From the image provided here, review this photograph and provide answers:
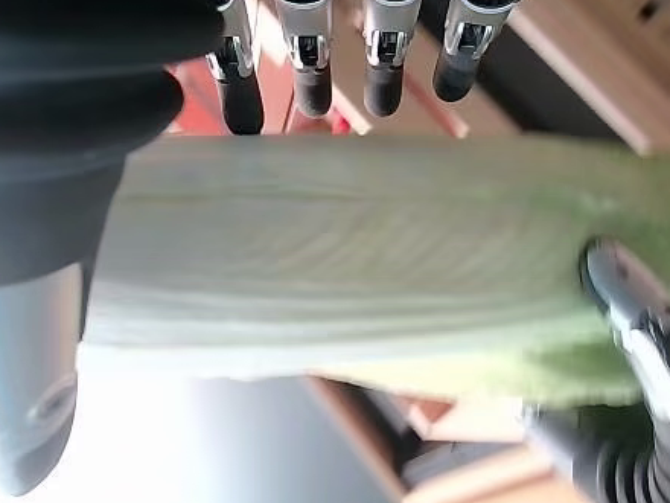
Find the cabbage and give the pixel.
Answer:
[469, 253]

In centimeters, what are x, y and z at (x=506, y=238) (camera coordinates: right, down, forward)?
(6.4, -0.5, 18.0)

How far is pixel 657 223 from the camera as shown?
0.667 ft

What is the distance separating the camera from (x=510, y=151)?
0.193m

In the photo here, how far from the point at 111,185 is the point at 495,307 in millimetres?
145

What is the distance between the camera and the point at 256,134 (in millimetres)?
148

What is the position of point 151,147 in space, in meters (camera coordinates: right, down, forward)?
(-0.051, -0.029, 0.136)

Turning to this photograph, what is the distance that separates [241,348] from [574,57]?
427 millimetres

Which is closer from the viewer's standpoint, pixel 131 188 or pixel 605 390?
pixel 131 188

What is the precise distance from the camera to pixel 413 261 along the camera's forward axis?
14.8 cm

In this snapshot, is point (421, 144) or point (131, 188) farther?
point (421, 144)

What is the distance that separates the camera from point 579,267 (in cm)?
18.6

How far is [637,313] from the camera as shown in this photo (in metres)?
0.170

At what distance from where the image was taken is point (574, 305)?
0.603 ft

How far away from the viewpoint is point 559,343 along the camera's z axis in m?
0.194

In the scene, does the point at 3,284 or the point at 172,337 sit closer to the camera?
the point at 3,284

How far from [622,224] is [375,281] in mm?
120
